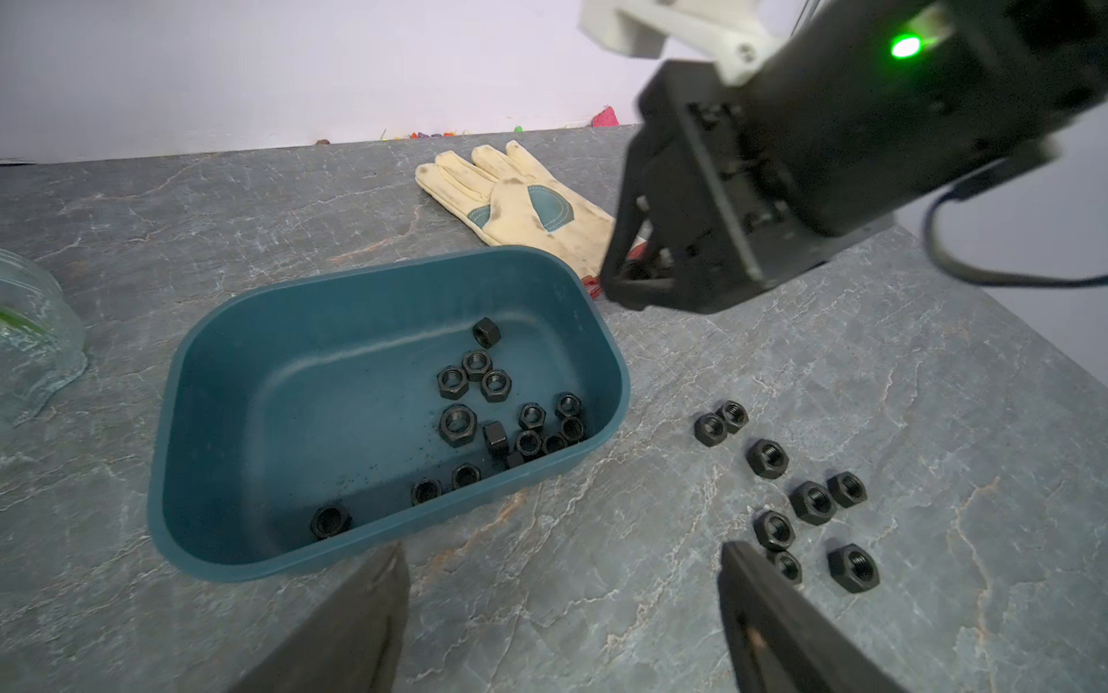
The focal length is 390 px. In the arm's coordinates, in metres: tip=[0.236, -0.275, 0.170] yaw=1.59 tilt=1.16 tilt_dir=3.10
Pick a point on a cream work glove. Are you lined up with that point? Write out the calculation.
Cream work glove: at (528, 204)
Where the gripper would land, going straight down: (517, 629)
Gap right in the image ≈ -0.012 m (as if seen from straight overhead; perspective puts the point's pixel right of the landing spot)
Gap up in the image ≈ 0.347 m
Image right, in the arm's axes = (cos(yaw), sin(yaw)) = (cos(1.59), sin(1.59)) = (-0.019, 1.000)
Image up, in the arm's axes = (-sin(yaw), cos(yaw)) = (-1.000, -0.019)
Move = gap right × image right + gap up × image up = -0.012 × (-0.019, 1.000) + 0.347 × (-1.000, -0.019) = (-0.347, -0.019) m
Goal = tip + move = (0.236, -0.275) + (-0.347, -0.019) = (-0.111, -0.294) m
Distance to move = √((-0.347)² + (-0.019)²) = 0.348 m
Lined up (within 0.02 m)? 0.348 ≥ 0.02, so no
